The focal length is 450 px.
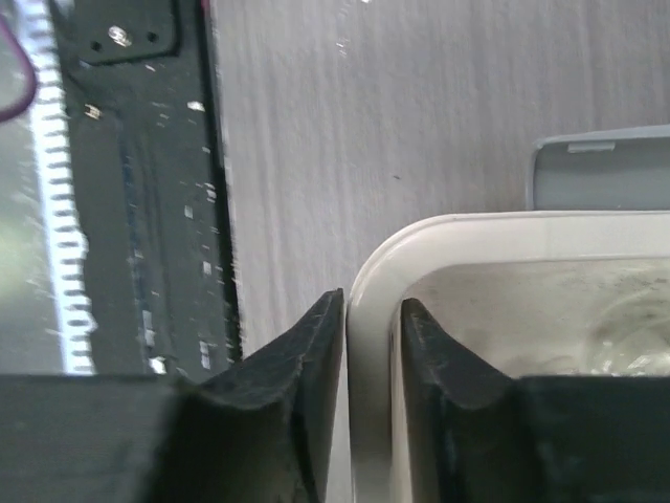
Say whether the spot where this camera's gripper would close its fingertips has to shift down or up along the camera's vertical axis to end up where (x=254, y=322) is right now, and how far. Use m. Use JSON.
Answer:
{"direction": "down", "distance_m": 0.030}

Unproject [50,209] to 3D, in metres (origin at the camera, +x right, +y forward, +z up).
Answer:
(-0.197, 0.334, 0.029)

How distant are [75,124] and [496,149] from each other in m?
0.28

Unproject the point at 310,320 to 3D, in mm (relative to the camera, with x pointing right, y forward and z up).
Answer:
(-6, 118, -18)

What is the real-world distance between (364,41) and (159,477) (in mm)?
282

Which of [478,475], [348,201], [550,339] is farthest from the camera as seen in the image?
[348,201]

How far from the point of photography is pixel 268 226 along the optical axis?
11.78 inches

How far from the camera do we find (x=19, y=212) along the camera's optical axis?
34.0 centimetres

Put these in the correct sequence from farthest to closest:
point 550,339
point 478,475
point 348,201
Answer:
point 348,201, point 550,339, point 478,475

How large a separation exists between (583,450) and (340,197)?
0.26 m

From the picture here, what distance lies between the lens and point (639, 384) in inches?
1.27

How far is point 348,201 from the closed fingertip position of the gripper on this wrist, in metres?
0.14

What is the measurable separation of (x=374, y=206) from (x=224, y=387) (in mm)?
215

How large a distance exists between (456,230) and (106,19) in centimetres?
30.2

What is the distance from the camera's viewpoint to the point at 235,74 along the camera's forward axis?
297 mm

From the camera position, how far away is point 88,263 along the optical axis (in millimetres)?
330

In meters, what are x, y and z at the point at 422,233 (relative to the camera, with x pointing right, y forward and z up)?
(0.024, 0.123, 0.005)

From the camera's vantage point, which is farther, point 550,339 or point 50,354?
point 50,354

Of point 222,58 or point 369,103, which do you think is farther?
point 222,58

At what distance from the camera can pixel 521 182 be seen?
0.26 m

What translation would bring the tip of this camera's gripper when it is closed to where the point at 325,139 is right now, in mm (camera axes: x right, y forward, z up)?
(-17, 137, 87)

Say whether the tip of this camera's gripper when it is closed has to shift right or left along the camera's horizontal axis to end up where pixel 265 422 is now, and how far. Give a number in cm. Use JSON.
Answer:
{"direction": "left", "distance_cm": 2.0}

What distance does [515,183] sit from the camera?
0.26m

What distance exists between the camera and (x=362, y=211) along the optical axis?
0.28 meters

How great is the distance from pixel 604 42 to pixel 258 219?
0.23 m

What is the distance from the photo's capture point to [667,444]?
0.096 ft

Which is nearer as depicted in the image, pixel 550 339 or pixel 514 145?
pixel 550 339
